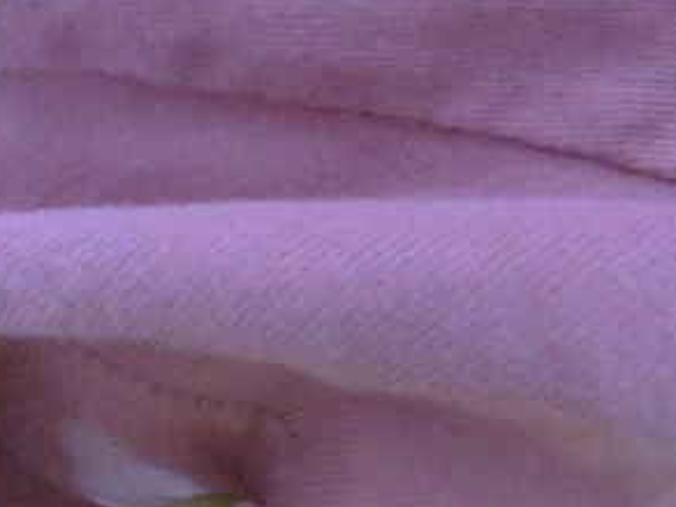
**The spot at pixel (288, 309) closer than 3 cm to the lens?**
No.

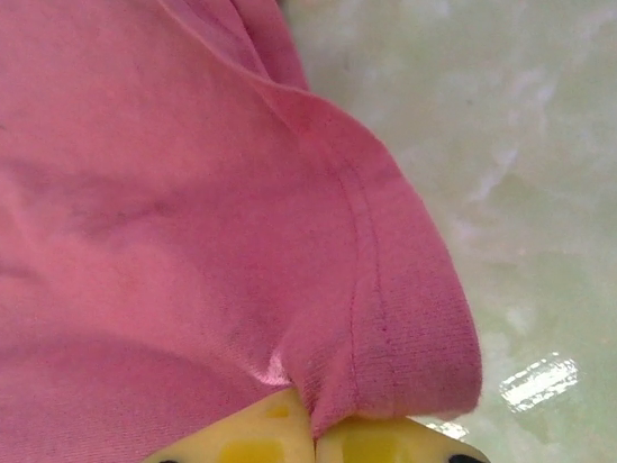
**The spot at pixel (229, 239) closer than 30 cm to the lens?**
Yes.

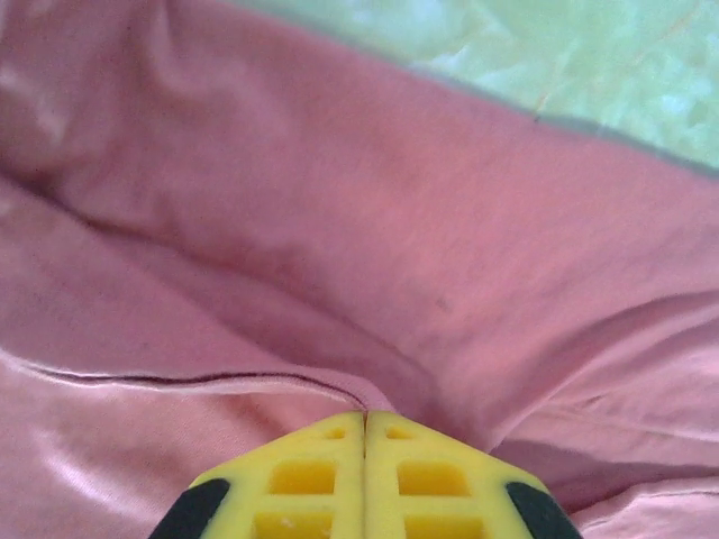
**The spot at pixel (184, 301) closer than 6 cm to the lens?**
No.

